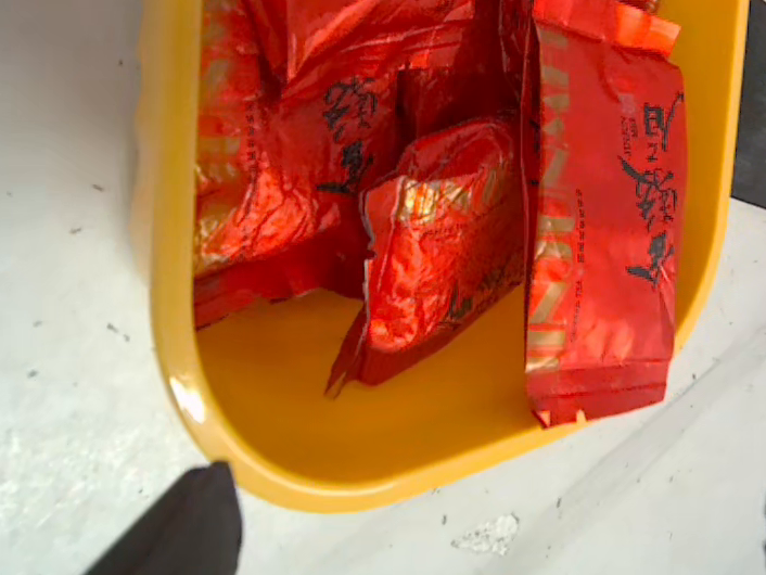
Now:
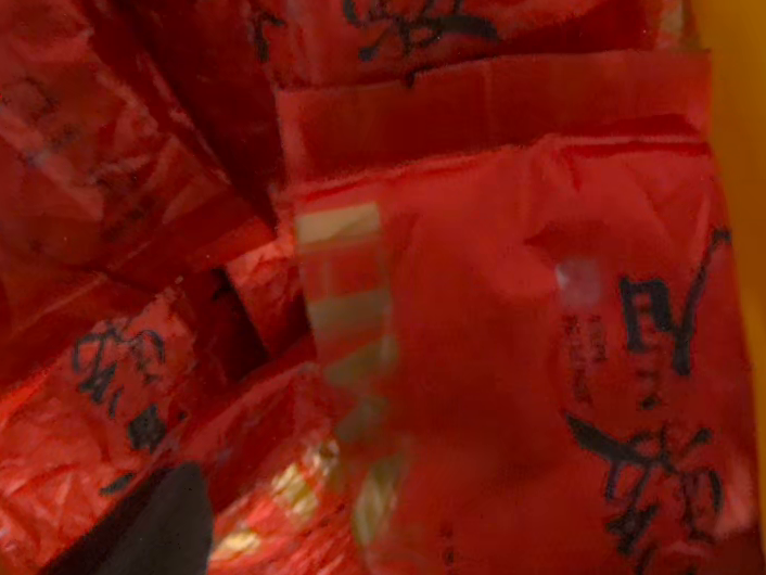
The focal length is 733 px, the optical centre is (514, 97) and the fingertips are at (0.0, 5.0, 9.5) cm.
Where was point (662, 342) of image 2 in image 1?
[657, 133]
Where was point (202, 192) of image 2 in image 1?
[465, 13]
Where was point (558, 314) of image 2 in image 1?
[623, 111]
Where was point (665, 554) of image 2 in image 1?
[655, 224]
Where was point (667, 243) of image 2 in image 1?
[660, 97]
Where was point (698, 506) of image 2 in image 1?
[667, 204]
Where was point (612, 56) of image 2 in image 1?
[649, 17]
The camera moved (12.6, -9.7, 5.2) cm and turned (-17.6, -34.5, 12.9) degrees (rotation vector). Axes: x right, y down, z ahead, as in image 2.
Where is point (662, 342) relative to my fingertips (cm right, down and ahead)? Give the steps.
Same point in image 1: (657, 133)
Lens distortion: small
Corrected for the turn = (657, 133) rotated by (17.6, 34.5, -12.9) degrees = (1261, -254)
Shift in x = 1261 - 662 = 599 px
Pixels from centre = 1261 - 514 = 747 px
Depth = (focal length * move right - pixels from centre * move ahead) / shift = (733 * 12.6 - 747 * 5.2) / 599 = (9235.8 - 3884.4) / 599 = 5351.4 / 599 = 8.9 cm
Right of the camera ≈ 1.8 cm
Down from the camera ≈ 2.8 cm
From the fingertips = (right, down, depth) - fingertips = (1.8, 2.8, 8.9) - (0.0, 5.0, 9.5) = (1.8, -2.2, -0.6) cm
Would closing now pinch that exact spot? no
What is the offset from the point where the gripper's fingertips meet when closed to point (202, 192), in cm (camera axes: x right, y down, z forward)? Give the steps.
Same point in image 1: (465, 13)
Lens distortion: small
Corrected for the turn = (465, 13) rotated by (17.6, 34.5, -12.9) degrees = (912, -314)
Shift in x = 912 - 202 = 710 px
Pixels from centre = 912 - 514 = 398 px
Depth = (focal length * move right - pixels from centre * move ahead) / shift = (733 * 12.6 - 398 * 5.2) / 710 = (9235.8 - 2069.6) / 710 = 7166.2 / 710 = 10.1 cm
Right of the camera = (x - centre x) * depth / focal length = (202 - 514) * 10.1 / 733 = -4.3 cm
Down from the camera = (y - centre y) * depth / focal length = (192 - 97) * 10.1 / 733 = 1.3 cm
From the fingertips = (right, down, depth) - fingertips = (-4.3, 1.3, 10.1) - (0.0, 5.0, 9.5) = (-4.3, -3.7, 0.6) cm
Would closing now pinch that exact spot? no
